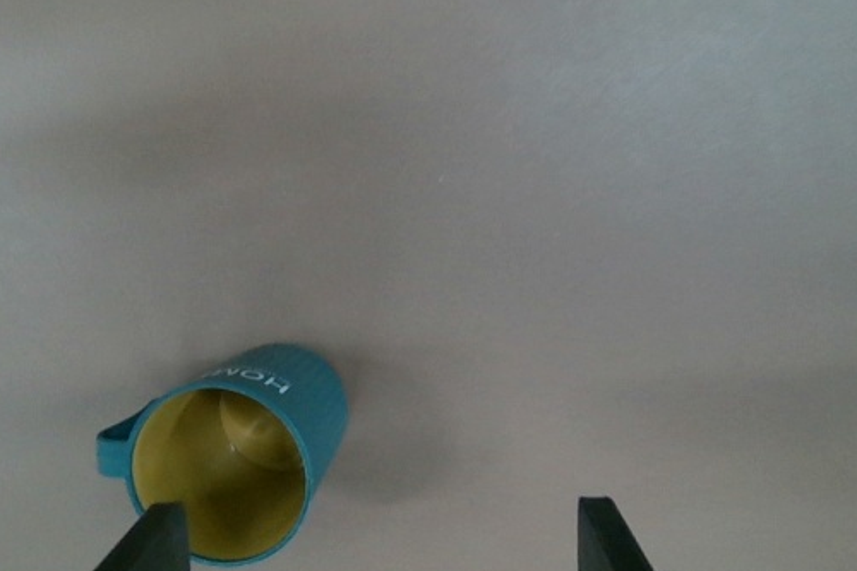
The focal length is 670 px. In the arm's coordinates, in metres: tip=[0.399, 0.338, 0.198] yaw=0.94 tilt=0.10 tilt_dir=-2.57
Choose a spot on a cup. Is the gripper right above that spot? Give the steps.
Cup: at (228, 455)
Spot straight below the gripper: (438, 349)
Gap right in the image ≈ -0.113 m
Gap up in the image ≈ -0.055 m
Image right, in the arm's axes = (cos(yaw), sin(yaw)) = (cos(0.94), sin(0.94)) = (0.590, 0.808)
Image up, in the arm's axes = (-sin(yaw), cos(yaw)) = (-0.808, 0.590)
Move = gap right × image right + gap up × image up = -0.113 × (0.590, 0.808) + (-0.055) × (-0.808, 0.590) = (-0.022, -0.124) m
Goal = tip + move = (0.399, 0.338) + (-0.022, -0.124) = (0.377, 0.214) m
Distance to move = √((-0.022)² + (-0.124)²) = 0.126 m
Lined up (within 0.02 m)? 0.126 ≥ 0.02, so no
